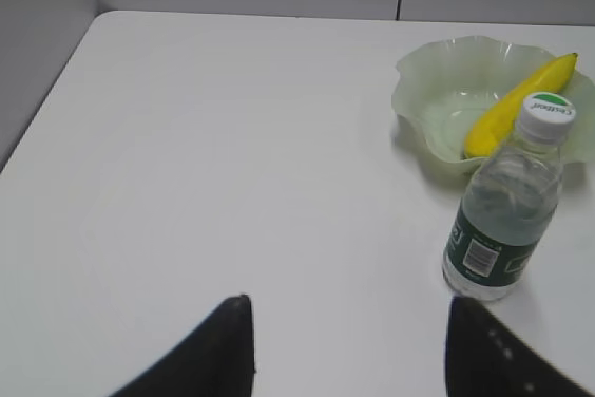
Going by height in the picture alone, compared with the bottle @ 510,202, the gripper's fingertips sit lower.
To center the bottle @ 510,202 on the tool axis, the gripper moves 10.6 centimetres right and 4.9 centimetres down.
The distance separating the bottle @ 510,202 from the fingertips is 24.2 centimetres.
